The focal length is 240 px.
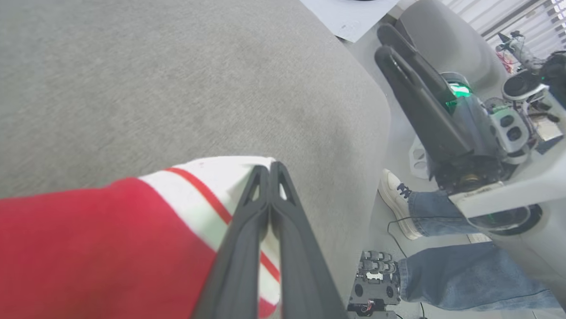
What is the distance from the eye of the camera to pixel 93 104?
0.583 ft

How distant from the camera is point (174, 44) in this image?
0.802 ft

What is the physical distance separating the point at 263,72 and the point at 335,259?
0.244 meters

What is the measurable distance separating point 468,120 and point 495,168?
3.8 cm

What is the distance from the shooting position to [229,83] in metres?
0.263

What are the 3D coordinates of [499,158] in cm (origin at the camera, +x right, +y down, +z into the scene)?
(15.3, -0.1, 16.1)

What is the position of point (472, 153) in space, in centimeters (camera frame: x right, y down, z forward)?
(13.0, -0.4, 15.9)

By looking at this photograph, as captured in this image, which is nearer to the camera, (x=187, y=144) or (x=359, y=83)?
(x=187, y=144)

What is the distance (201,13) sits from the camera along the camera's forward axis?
0.949 feet

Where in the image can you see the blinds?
(560,3)

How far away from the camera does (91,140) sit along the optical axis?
16.8 centimetres

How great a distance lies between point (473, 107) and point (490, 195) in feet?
0.229

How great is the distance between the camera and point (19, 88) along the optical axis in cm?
15.5

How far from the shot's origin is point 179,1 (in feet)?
0.914

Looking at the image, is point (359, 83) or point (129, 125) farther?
point (359, 83)

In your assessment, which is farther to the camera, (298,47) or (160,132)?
(298,47)

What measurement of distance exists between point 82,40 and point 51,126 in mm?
92

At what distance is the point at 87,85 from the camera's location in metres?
0.181
